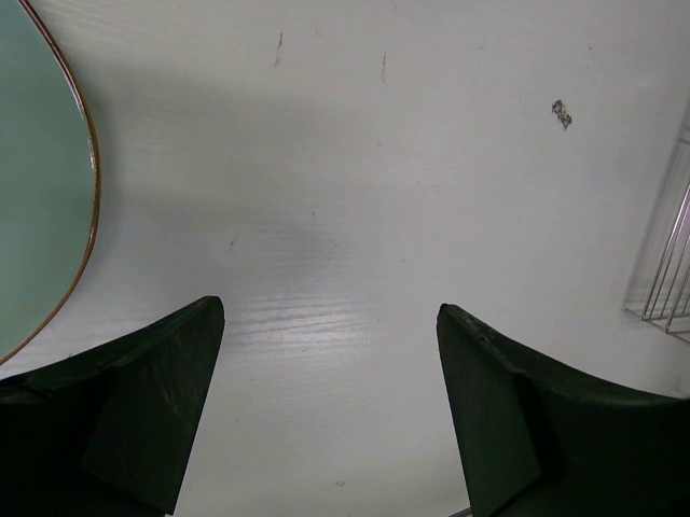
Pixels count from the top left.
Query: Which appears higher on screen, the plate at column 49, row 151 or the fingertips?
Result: the plate at column 49, row 151
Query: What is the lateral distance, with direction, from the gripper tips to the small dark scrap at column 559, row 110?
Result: 17.2 centimeters right
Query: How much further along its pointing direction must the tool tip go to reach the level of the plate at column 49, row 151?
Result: 5.6 centimeters
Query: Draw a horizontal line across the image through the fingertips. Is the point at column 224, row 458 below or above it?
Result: below
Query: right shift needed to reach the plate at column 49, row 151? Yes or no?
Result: no
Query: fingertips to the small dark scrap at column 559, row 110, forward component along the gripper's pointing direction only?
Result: 22.1 centimeters
